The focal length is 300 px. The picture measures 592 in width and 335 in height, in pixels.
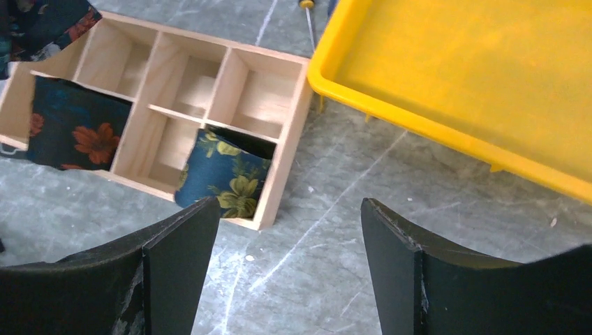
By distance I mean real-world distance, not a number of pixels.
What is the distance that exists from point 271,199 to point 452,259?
0.700 feet

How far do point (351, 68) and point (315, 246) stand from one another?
0.19 metres

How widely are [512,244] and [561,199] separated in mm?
61

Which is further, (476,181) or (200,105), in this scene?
(200,105)

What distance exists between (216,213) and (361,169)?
19.1 centimetres

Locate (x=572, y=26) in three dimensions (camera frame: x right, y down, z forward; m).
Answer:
(0.263, -0.136, 0.292)

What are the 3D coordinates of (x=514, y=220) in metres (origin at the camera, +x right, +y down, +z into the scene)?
(0.201, 0.051, 0.282)

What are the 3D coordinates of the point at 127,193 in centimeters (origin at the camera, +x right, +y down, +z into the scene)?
(-19.7, 3.1, 34.1)

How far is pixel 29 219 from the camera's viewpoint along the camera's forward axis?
1.168 feet

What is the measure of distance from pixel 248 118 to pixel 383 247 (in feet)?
0.82

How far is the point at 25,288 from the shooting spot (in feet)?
0.15

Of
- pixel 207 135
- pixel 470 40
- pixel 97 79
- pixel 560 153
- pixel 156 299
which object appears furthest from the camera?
pixel 97 79

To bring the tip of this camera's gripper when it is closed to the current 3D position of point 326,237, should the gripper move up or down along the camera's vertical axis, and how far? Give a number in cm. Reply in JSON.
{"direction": "down", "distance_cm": 5.3}

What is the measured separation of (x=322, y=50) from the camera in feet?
0.87

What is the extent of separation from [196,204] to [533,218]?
0.996ft

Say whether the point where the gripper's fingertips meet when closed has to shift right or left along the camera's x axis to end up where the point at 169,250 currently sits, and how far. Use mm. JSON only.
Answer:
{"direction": "left", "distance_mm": 36}

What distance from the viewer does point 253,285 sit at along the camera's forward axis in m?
0.31

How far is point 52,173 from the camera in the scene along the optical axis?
358 mm

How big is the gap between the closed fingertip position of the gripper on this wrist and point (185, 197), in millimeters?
116

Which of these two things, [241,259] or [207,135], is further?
[241,259]

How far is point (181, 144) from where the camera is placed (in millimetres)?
338

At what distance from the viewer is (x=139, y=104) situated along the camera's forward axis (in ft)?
0.97

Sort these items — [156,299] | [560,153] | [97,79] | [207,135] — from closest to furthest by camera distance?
1. [156,299]
2. [207,135]
3. [560,153]
4. [97,79]

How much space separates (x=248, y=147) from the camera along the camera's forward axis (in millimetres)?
286

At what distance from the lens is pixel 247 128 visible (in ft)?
1.07

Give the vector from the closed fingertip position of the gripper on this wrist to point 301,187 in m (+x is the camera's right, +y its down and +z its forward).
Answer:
(0.006, 0.003, 0.165)
